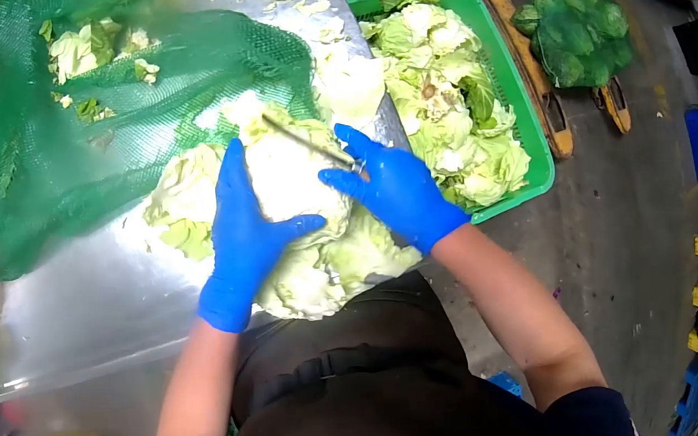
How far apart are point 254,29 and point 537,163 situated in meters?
0.707

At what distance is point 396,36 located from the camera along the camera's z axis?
0.729 m

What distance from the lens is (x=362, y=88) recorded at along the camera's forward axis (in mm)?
479

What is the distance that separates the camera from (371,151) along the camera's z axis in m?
0.351

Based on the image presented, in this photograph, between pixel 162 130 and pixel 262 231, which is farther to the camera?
pixel 162 130

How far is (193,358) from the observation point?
0.280 meters

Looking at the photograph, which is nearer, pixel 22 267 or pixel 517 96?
pixel 22 267

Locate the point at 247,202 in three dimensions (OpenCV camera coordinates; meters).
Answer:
(-0.102, -0.017, 0.334)

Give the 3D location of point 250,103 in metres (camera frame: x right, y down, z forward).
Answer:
(-0.123, -0.150, 0.410)

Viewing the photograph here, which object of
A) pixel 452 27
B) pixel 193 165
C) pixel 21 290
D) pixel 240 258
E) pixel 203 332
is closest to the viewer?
pixel 203 332

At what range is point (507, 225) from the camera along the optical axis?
139.6 cm

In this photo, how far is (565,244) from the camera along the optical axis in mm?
1349

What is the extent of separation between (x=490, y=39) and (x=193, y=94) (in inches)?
28.28

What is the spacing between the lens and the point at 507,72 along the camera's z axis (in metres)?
0.750

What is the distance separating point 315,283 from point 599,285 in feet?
5.693

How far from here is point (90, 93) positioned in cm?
43.3

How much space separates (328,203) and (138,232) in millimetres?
326

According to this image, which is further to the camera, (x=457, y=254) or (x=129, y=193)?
(x=129, y=193)

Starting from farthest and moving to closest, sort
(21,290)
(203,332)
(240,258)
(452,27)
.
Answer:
(452,27) → (21,290) → (240,258) → (203,332)

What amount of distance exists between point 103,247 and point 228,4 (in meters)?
0.457

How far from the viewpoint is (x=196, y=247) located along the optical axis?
412 millimetres

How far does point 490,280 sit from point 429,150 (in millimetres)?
404

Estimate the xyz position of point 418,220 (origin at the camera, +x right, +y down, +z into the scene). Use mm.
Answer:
(69, 2, 335)
